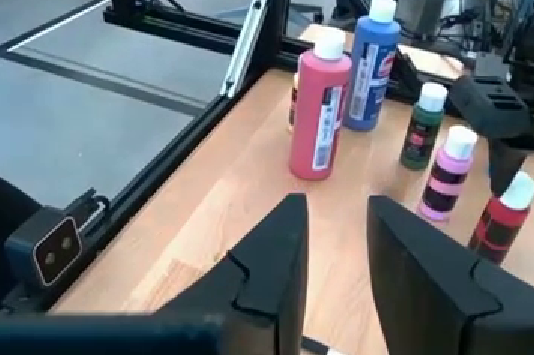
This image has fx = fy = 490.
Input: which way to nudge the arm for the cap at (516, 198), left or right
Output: My answer: right.
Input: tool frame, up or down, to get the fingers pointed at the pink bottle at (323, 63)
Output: You'd move down.
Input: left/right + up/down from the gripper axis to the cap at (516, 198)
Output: Move the gripper 17.2 cm to the right and 13.8 cm down.
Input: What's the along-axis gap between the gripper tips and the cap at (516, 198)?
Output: The cap at (516, 198) is 26.4 cm ahead.
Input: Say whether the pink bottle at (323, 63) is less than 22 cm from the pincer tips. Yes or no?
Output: no
